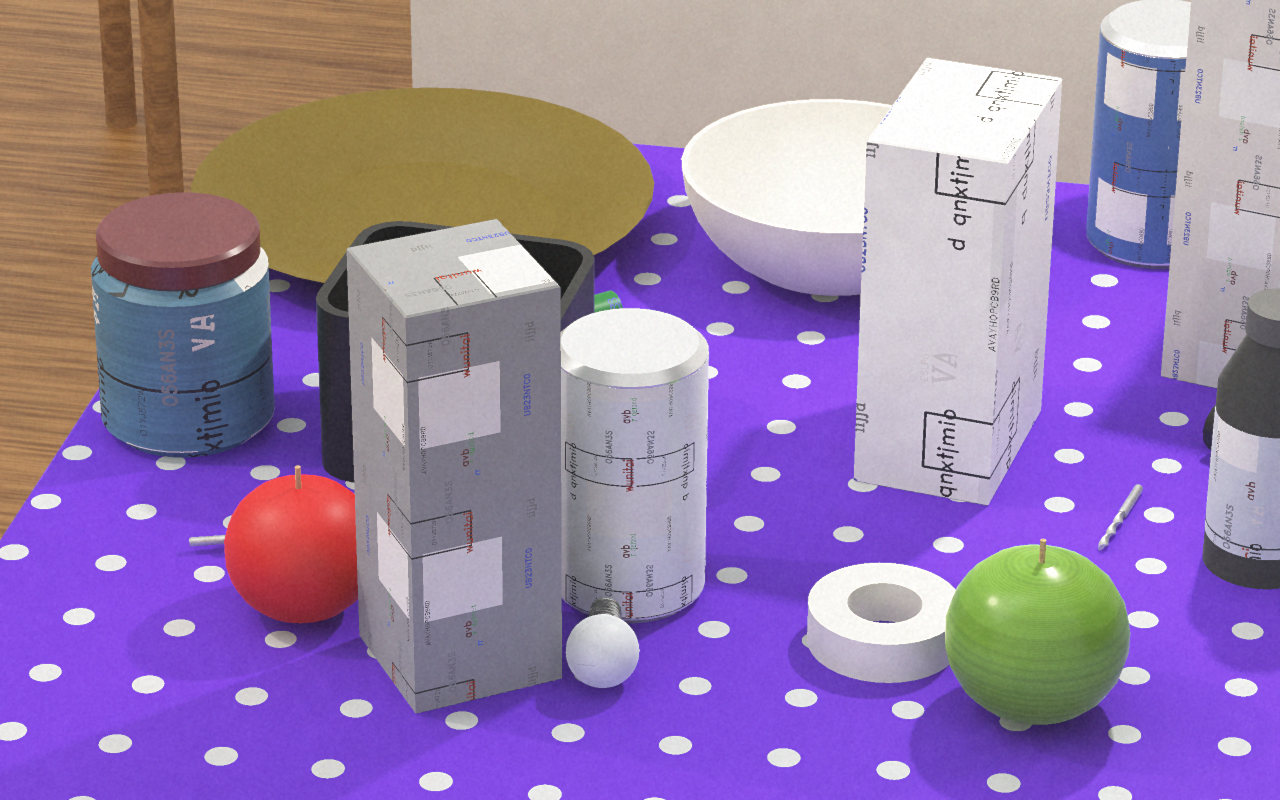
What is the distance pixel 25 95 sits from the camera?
142.67 inches

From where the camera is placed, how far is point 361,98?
6.887ft

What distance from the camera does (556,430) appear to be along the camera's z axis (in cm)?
159.1

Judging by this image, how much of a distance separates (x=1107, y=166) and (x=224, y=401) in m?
0.470

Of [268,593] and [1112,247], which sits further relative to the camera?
[1112,247]

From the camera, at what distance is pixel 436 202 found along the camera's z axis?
203.4cm

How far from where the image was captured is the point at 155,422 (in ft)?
5.894

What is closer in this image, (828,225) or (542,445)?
(542,445)

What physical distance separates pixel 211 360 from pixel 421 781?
0.282 meters

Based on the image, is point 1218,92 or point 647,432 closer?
point 647,432

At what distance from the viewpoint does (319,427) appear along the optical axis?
1.836 metres

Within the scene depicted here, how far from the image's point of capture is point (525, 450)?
1.589 meters

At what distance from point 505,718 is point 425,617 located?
57 millimetres

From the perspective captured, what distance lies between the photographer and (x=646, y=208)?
1.984m

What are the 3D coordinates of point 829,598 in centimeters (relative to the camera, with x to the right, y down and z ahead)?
(8.0, 8.4, 167.2)

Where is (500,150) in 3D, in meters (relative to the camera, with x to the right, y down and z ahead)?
(-0.073, -0.131, 2.077)

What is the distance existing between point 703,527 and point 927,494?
0.142 metres
